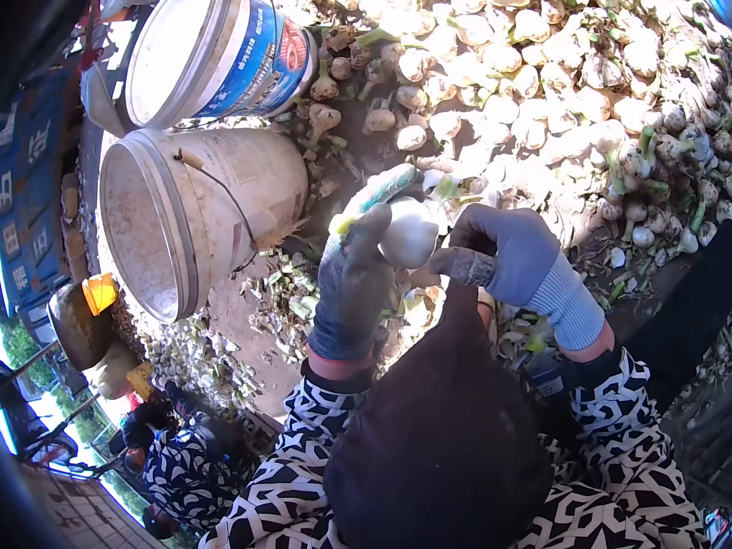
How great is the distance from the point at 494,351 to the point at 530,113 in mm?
452

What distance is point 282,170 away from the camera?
0.485 metres

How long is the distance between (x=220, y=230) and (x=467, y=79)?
43.0cm

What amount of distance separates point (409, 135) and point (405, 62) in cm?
12.7

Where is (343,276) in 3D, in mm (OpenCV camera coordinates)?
(-17, 2, 217)

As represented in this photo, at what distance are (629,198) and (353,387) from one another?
0.528 m

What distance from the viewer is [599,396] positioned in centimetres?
18.1

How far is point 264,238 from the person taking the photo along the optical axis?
474 mm

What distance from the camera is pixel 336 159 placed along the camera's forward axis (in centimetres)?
52.8

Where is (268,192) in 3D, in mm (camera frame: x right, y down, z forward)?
(-171, -139, 455)

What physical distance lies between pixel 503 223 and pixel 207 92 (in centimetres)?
42.0

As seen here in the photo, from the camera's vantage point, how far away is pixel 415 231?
0.763 ft

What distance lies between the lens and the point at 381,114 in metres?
0.425

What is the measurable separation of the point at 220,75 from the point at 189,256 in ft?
0.849

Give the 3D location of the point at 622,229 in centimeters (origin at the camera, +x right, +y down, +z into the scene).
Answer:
(47.8, -8.4, 36.2)

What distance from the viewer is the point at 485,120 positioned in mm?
400

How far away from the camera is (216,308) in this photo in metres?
0.903

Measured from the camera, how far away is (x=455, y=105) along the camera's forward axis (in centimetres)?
41.6
